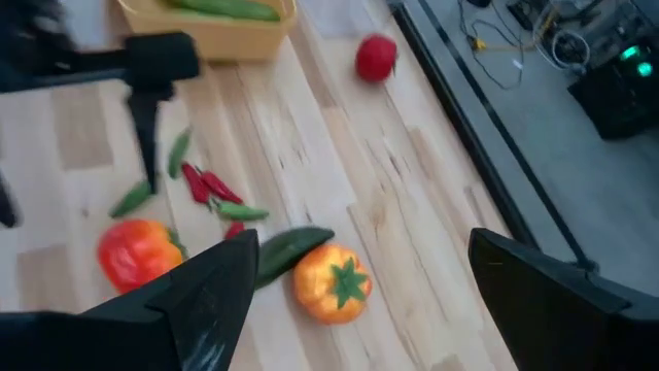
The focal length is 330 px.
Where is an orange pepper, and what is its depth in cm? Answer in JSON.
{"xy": [333, 282], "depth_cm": 32.8}
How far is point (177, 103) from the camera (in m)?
0.41
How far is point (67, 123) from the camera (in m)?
0.36
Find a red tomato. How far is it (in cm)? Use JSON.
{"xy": [378, 51], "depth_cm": 49.0}
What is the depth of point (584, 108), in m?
2.42
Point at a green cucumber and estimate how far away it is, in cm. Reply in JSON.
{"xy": [284, 248], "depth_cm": 36.1}
